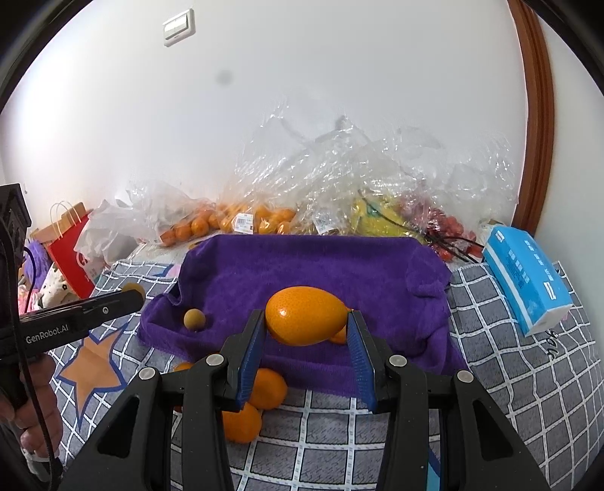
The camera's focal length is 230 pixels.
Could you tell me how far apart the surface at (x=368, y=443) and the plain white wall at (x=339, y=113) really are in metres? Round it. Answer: 0.49
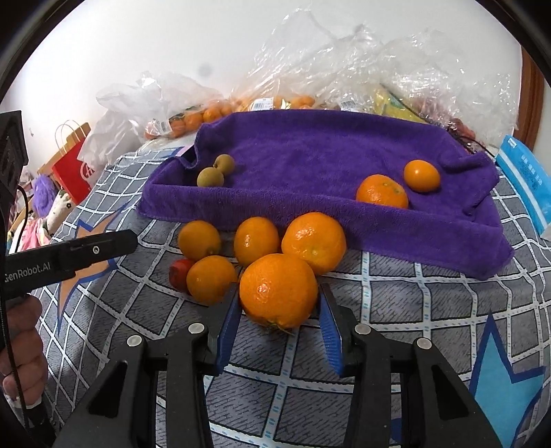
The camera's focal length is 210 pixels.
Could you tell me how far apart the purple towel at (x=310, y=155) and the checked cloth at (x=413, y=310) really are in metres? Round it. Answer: 0.20
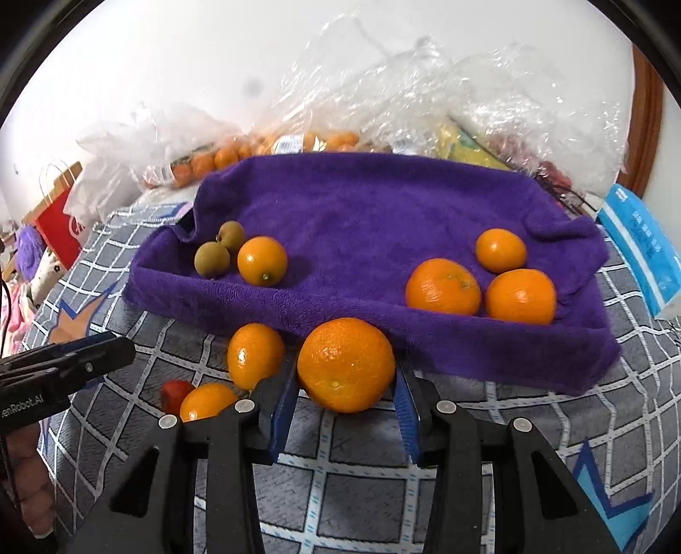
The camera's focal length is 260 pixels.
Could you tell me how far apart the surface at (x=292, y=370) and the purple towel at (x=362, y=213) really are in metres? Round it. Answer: 0.17
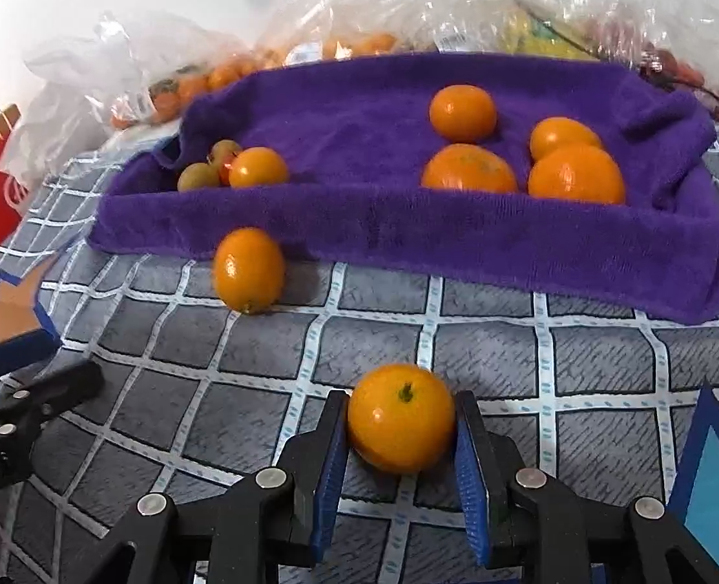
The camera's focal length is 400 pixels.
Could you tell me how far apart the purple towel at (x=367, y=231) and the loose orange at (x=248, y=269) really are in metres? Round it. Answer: 0.05
